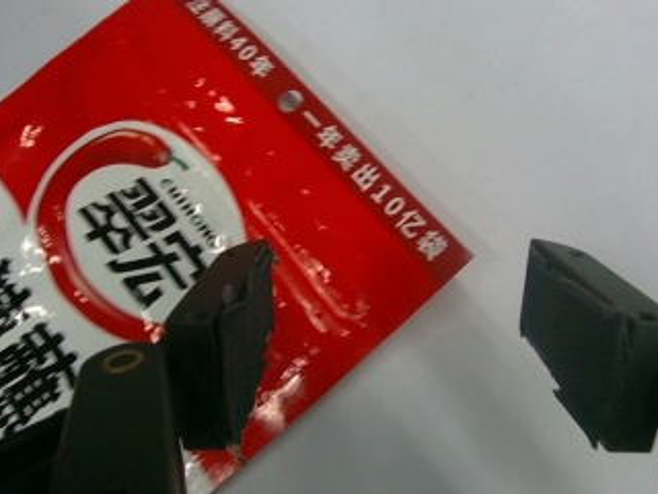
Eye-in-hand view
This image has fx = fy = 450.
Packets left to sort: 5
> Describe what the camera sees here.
A shiny packet with Chinese writing and a chilli design lies on a plain, pale surface, partly cut off by the left edge of the photo. Dark gripper fingers reach in from the left and right, with one side overlapping the packet.
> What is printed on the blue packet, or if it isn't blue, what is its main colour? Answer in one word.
Red
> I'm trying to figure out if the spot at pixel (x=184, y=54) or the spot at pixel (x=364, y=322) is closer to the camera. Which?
The spot at pixel (x=364, y=322).
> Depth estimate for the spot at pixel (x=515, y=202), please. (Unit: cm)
14.6 cm.
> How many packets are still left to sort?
5 packets
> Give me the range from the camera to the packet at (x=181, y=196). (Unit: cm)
15.2 cm.
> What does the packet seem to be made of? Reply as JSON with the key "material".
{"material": "plastic film"}
